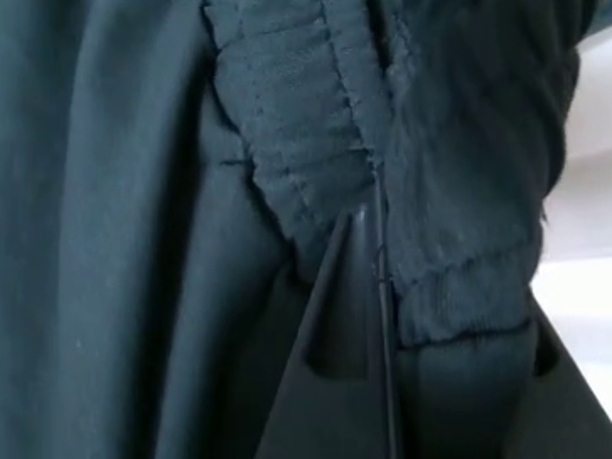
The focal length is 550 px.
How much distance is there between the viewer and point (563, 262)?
0.69 m

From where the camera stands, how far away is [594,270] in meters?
0.66

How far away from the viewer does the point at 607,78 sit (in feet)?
1.85

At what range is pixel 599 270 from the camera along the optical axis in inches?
25.60

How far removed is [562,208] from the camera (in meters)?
0.68

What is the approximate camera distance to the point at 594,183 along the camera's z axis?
634 millimetres
